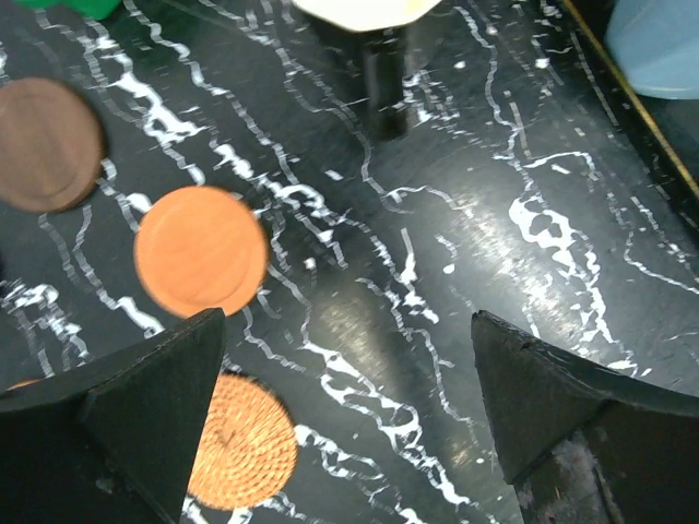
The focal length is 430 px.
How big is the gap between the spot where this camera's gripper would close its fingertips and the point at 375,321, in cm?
13.6

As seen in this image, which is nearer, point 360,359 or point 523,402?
point 523,402

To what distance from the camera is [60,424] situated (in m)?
0.068

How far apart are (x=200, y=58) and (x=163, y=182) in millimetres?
85

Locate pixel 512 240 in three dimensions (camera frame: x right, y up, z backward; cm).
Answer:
(10.2, 1.6, -26.9)

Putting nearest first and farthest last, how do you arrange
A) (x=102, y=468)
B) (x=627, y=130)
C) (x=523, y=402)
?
1. (x=102, y=468)
2. (x=523, y=402)
3. (x=627, y=130)

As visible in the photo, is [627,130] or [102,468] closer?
[102,468]

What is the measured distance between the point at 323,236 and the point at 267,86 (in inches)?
4.05

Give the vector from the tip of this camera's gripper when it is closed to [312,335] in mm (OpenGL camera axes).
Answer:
(-24, -28, -139)

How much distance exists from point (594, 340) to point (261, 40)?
286 mm

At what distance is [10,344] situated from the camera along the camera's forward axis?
31.1 centimetres

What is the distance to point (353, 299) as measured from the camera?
283 millimetres

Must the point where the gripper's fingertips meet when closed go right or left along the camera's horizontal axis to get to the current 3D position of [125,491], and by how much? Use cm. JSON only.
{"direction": "left", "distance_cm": 4.4}

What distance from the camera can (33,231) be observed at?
30.0cm

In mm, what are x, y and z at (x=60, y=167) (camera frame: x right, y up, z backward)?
(-197, 67, -286)

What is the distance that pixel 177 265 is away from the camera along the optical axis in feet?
0.936

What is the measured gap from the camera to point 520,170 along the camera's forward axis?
0.263m

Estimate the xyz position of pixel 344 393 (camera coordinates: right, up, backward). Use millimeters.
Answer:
(-4, -87, -290)

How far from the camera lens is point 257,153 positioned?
278 mm

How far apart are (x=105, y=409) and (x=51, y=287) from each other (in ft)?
0.919

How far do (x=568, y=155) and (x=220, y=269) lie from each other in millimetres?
233

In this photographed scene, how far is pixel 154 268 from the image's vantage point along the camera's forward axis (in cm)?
28.7

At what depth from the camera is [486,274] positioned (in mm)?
272

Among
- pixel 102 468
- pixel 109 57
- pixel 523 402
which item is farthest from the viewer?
pixel 109 57

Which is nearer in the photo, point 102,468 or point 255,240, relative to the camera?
point 102,468

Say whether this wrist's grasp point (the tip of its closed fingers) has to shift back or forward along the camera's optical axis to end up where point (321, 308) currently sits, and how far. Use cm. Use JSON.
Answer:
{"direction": "forward", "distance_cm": 13.6}

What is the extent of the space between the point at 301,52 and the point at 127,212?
15.9 cm
